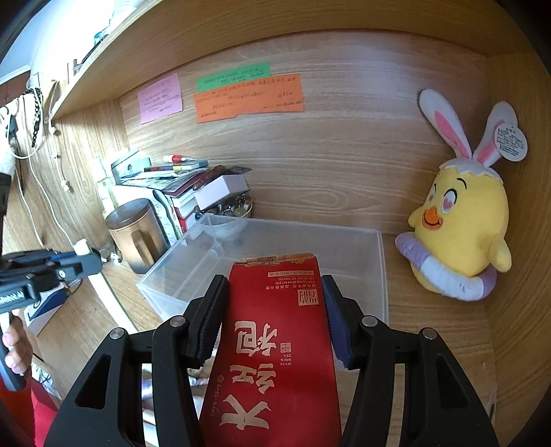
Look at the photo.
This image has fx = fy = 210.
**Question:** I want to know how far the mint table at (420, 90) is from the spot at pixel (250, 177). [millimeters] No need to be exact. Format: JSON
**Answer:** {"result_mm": null}

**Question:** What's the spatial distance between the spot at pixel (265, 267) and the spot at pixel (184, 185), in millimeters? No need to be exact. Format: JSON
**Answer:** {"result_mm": 290}

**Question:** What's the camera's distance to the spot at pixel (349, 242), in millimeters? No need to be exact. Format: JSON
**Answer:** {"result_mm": 266}

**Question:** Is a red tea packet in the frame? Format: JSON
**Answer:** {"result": true}

